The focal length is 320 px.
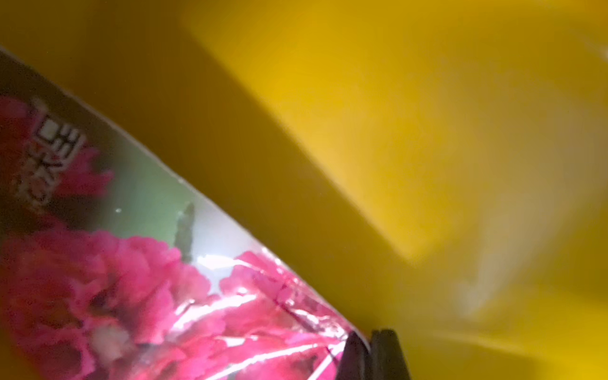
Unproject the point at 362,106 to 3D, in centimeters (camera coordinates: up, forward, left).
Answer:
(2.2, 8.8, -1.7)

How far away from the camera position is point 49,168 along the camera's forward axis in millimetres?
101

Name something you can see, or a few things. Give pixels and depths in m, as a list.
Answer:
- pink seed bag (109,298): 0.104 m

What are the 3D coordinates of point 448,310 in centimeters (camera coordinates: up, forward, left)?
(-3.6, 9.8, -4.7)

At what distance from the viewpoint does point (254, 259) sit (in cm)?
9.5

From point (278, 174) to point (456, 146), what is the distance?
5.2 centimetres

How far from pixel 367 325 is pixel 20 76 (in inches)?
4.61

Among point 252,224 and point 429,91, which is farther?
point 252,224

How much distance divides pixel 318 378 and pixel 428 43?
9.1 centimetres

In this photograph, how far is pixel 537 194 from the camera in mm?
80

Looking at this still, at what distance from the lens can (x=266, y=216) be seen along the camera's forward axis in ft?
0.333

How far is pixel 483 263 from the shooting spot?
90 millimetres

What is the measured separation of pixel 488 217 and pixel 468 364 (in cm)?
4.9

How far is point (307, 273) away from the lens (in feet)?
0.337

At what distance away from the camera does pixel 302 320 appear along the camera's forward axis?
9.3 cm

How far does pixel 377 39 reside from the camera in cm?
8.0
